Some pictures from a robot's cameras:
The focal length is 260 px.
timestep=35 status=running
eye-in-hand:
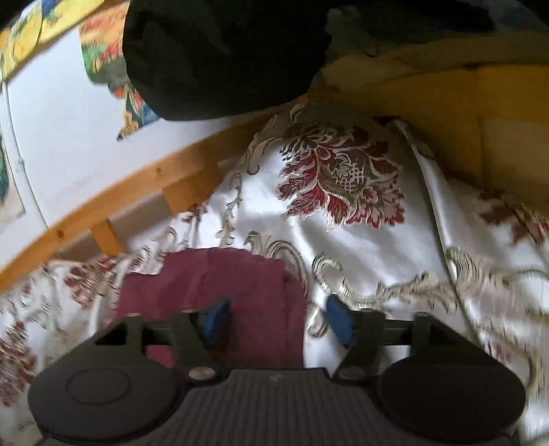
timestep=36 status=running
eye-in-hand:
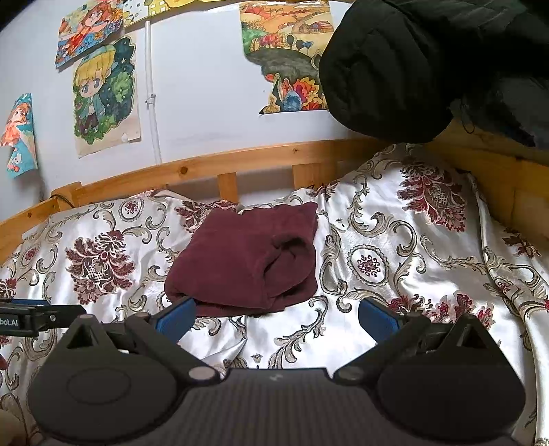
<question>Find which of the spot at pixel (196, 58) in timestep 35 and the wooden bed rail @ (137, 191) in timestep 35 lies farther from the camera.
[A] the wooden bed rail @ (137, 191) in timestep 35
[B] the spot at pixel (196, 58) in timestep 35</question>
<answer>A</answer>
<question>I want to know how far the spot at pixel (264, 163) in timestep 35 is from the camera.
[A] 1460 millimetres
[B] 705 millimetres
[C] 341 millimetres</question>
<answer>C</answer>
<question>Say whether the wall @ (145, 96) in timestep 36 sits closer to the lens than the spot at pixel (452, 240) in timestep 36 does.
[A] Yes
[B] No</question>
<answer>B</answer>
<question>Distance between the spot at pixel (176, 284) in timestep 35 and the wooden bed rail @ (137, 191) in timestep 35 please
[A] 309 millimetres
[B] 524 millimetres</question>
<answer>A</answer>
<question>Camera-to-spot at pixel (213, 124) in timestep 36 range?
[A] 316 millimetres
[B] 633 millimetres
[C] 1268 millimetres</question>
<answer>B</answer>
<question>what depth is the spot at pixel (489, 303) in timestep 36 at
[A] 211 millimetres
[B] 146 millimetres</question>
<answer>A</answer>
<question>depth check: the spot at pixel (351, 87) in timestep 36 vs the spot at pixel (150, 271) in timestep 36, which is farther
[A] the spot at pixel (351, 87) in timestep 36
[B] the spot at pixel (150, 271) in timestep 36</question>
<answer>B</answer>
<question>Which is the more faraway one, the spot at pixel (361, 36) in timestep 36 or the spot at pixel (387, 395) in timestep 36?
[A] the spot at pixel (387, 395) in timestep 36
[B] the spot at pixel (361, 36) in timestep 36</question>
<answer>B</answer>
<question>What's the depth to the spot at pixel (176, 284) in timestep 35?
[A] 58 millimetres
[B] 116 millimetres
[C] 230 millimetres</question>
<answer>C</answer>
